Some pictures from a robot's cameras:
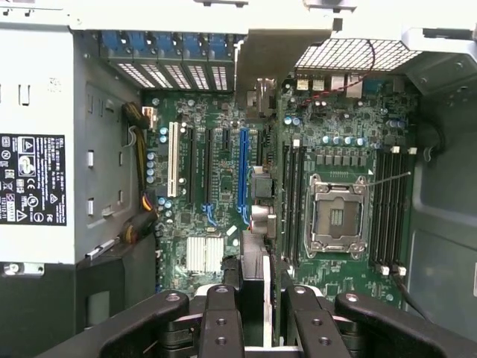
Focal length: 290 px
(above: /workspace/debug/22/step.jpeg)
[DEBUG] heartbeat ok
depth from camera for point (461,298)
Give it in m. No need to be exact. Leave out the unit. 0.28
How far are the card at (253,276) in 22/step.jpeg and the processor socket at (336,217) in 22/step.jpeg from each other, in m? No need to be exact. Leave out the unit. 0.26
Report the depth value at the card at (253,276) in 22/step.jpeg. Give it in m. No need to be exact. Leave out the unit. 0.12
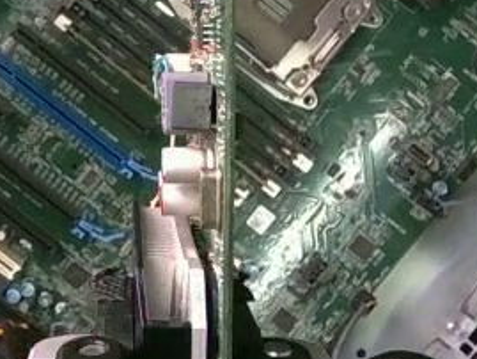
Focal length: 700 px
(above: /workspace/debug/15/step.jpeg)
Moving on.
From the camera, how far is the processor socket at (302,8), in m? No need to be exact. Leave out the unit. 0.37
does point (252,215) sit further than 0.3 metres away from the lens yes
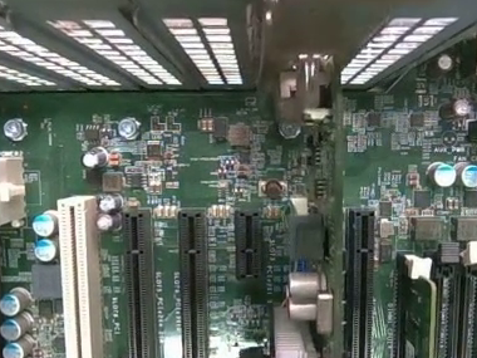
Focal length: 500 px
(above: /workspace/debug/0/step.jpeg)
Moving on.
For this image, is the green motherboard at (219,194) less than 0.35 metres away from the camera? yes
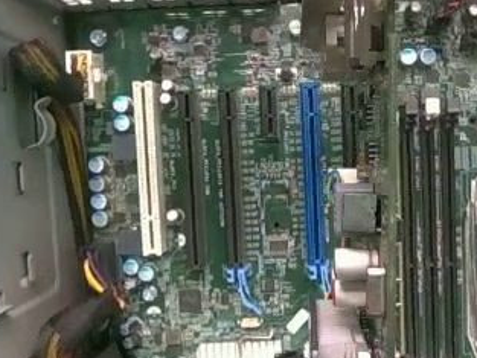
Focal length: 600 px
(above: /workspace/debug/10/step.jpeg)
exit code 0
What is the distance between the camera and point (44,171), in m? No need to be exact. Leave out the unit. 0.29
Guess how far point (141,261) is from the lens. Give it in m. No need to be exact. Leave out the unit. 0.31
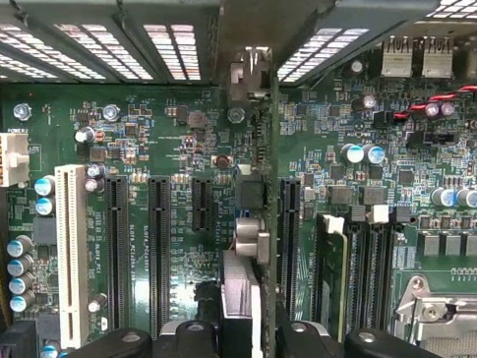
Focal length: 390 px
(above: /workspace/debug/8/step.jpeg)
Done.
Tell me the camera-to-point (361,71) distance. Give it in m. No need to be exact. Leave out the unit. 0.18
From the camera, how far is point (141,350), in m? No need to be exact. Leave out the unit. 0.10
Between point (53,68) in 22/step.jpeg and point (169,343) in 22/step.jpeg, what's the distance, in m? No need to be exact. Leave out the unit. 0.20
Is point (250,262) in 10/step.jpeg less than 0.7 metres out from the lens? yes
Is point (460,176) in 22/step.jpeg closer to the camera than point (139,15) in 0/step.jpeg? no
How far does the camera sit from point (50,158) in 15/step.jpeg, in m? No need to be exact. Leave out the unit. 0.37
